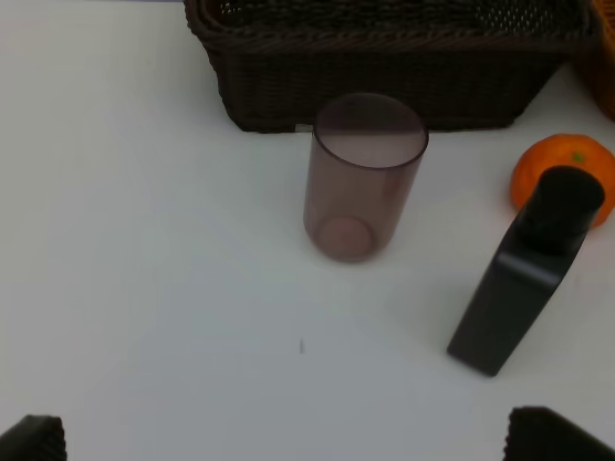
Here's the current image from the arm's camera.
<question>If things can only be pushed leftward in the camera's view, which of the pump bottle @ (524,290) or the cup should be pushed to widen the gap between them?</question>
<answer>the cup</answer>
<question>To correct an aim that landed on the cup when the pump bottle @ (524,290) was the target, which way in the image should it move, right or left?</question>
<answer>right</answer>
